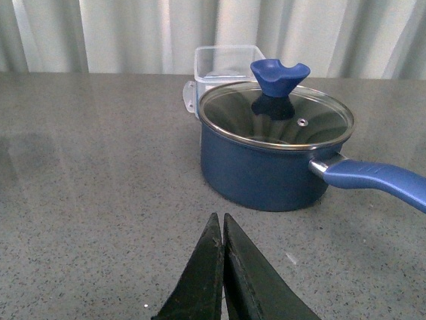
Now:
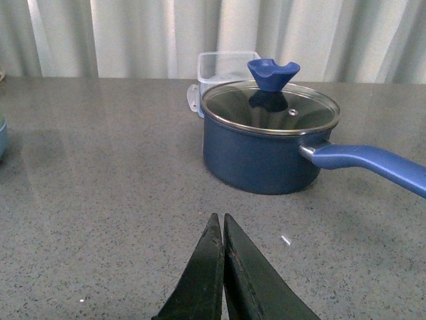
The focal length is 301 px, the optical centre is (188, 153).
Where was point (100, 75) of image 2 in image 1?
[90, 70]
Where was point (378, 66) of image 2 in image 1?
[385, 60]
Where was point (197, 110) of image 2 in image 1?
[194, 111]
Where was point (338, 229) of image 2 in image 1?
[352, 254]
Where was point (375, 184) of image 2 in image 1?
[389, 198]
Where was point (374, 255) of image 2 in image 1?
[394, 287]
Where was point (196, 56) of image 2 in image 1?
[193, 50]
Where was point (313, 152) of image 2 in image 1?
[325, 169]
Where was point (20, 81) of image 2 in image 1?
[4, 77]
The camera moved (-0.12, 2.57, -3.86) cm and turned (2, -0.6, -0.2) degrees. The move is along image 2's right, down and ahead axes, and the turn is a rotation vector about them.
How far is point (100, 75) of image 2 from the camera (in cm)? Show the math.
Match in image 1: (90, 70)
Lens distortion: small
Without the rotation = (90, 70) rotated by (-2, 0.6, 0.2) degrees = (95, 81)
Disparity in y = 81 − 75 = 6 px, too small to triangulate
Depth ≈ 78.6 cm
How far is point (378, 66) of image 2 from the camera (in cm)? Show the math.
Match in image 1: (385, 60)
Lens distortion: small
Without the rotation = (385, 60) rotated by (-2, 0.6, 0.2) degrees = (388, 71)
Disparity in x = 388 − 378 = 10 px
Pixels from centre = 388 − 188 = 200 px
Depth = (focal length × move right − pixels from centre × move ahead) / disparity = (301 × (-0.12) − 200 × (-3.86)) / 10 = (-36.12 − (-772)) / 10 = 735.88 / 10 = 73.6 cm
